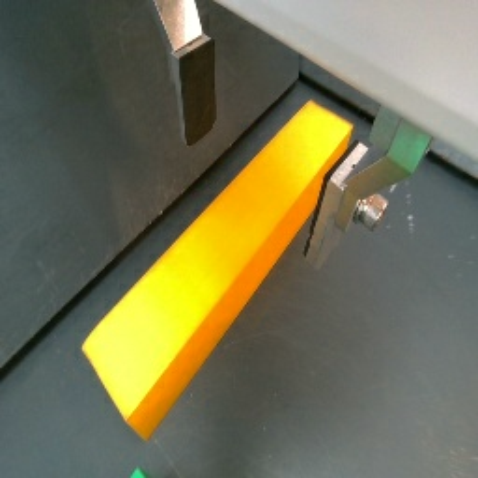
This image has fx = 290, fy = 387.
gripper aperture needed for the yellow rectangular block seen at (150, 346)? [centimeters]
5.4
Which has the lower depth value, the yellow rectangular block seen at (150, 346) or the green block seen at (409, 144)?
green block
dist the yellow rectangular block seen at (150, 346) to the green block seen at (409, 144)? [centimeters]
11.9
